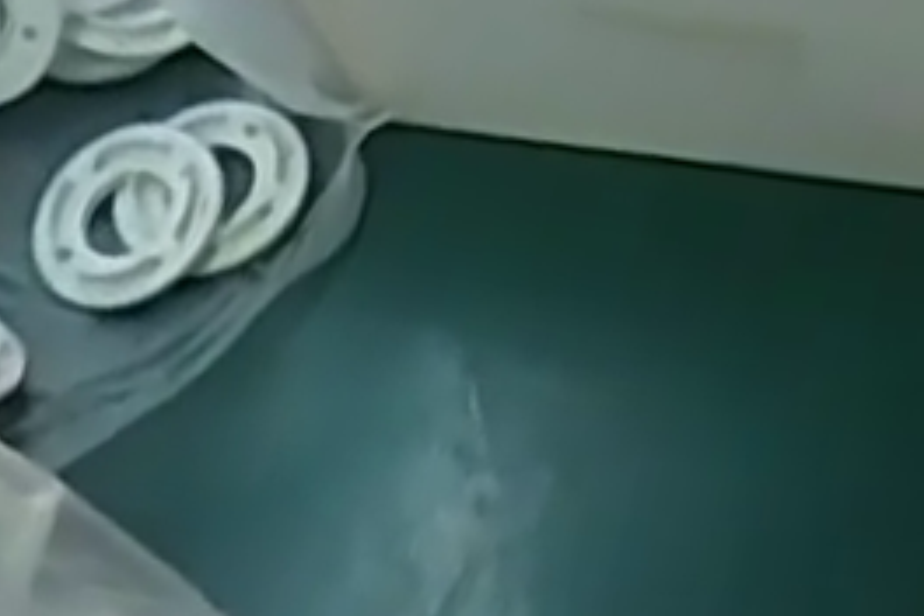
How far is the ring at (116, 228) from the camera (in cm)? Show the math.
Edge pixels: (35, 217), (220, 217)
True size ~ 4.1 cm
Size in pixels = 220 - 35 = 185 px
Focal length ~ 2000 px
Depth = focal length * true size / size in pixels = 2000 * 4.1 / 185 = 44.3 cm
